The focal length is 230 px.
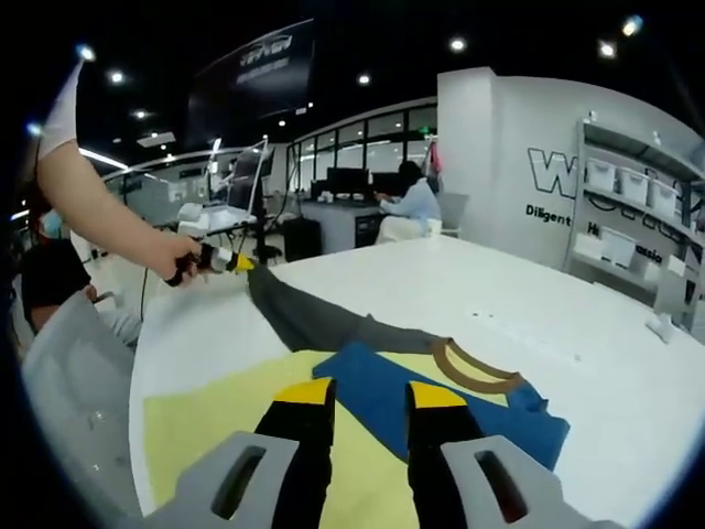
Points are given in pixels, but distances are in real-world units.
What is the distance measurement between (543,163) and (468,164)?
0.856m

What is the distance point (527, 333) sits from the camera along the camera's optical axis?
34.7cm

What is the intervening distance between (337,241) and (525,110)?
102.26 inches

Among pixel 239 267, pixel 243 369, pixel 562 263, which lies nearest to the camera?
pixel 243 369

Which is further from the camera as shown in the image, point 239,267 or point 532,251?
point 532,251

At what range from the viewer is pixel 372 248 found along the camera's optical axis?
802 mm

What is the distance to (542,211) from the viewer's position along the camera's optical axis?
1825 mm

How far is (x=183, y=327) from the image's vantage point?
0.326m

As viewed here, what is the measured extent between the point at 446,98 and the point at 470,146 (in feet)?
2.299

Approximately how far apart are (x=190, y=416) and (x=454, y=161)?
2.784 metres

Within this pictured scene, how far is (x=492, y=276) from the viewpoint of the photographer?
60.4 centimetres

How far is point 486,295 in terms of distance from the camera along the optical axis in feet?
1.598

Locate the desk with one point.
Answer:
(573, 320)

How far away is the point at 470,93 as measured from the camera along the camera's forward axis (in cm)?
177.7

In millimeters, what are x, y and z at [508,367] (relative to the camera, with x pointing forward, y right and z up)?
(274, 208, -133)

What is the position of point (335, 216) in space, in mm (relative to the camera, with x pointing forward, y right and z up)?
(2328, -306, 610)

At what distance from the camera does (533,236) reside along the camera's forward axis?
6.435 feet

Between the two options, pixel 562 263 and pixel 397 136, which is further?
pixel 397 136
